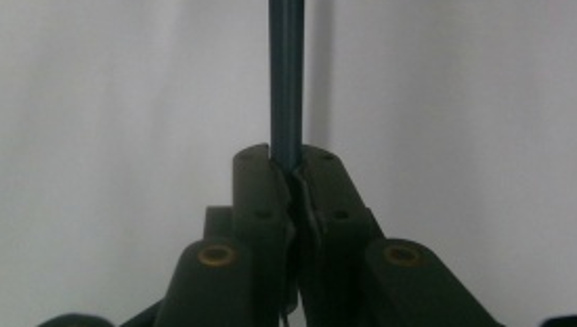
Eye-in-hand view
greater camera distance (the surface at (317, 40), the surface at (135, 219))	The surface at (317, 40).
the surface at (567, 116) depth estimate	178 millimeters.
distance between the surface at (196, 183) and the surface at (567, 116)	138 millimeters.
